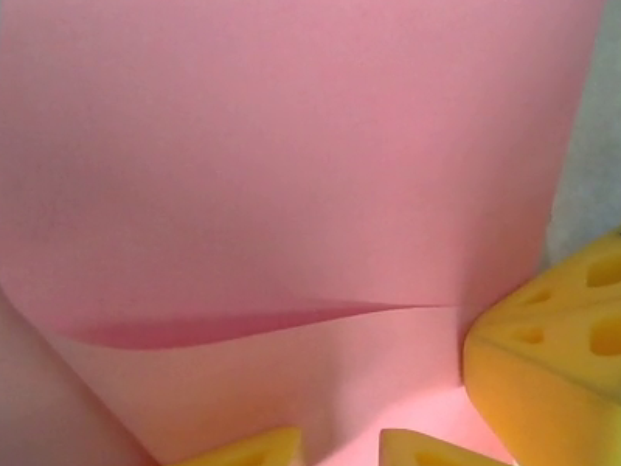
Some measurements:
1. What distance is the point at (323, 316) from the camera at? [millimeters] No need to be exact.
91
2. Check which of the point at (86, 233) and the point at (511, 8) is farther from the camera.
point at (511, 8)
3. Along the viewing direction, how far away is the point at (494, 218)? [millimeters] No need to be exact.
109
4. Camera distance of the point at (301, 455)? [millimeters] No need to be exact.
90
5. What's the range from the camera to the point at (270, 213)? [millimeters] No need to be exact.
82
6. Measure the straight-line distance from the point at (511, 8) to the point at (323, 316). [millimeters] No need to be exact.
59
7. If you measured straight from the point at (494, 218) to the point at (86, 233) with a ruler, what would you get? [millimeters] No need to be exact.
70
